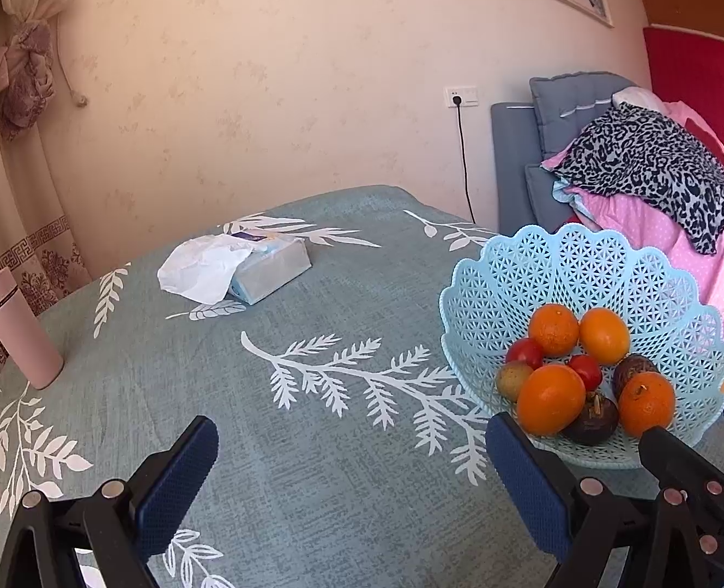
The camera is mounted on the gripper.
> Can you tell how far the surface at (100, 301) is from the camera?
Estimated at 41.3 cm.
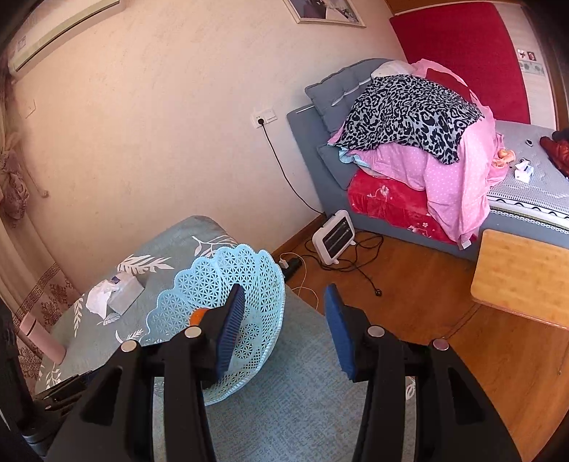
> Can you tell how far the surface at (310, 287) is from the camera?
Estimated at 126.0 cm.
